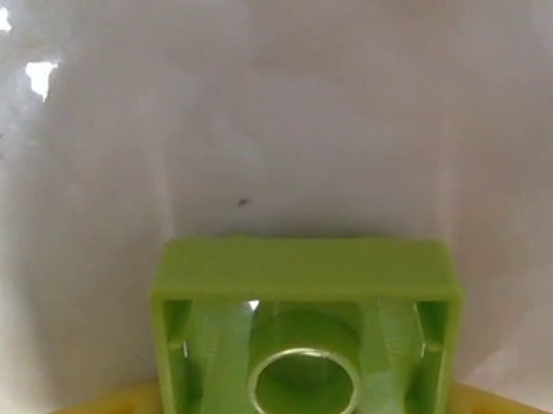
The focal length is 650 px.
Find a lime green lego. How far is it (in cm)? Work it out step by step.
Pixel: (303, 358)
Edge pixels: (163, 402), (446, 402)
Span in pixels = 446 - 163 = 283 px
Real span ~ 3.2 cm
Depth = focal length * real span / span in pixels = 650 * 3.2 / 283 = 7.3 cm
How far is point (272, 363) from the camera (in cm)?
7.6
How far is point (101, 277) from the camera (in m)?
0.083
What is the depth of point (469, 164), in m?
0.078
